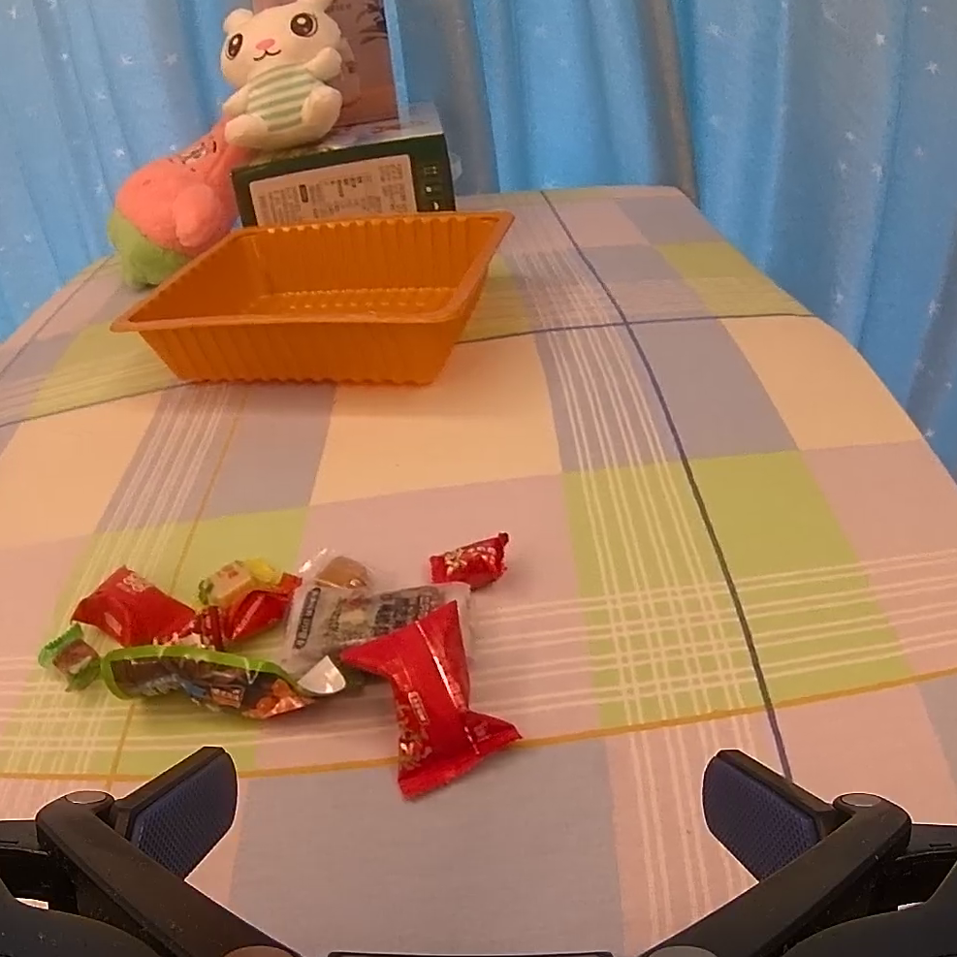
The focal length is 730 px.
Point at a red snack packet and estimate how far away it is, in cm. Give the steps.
Pixel: (420, 656)
Opposite edges: (398, 629), (464, 772)
Size in pixels = sqrt((464 - 398)^2 + (772 - 629)^2) = 157 px
Real size: about 6.3 cm
Depth = focal length * real size / size in pixels = 730 * 6.3 / 157 = 29.3 cm
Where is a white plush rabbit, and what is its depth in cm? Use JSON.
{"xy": [279, 52], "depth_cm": 53.0}
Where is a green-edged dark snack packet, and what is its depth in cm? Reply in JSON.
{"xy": [253, 687], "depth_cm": 29.6}
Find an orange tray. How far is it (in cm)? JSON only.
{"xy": [376, 275], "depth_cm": 59.8}
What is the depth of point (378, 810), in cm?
27.5
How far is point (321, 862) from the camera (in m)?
0.261
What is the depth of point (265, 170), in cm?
57.5
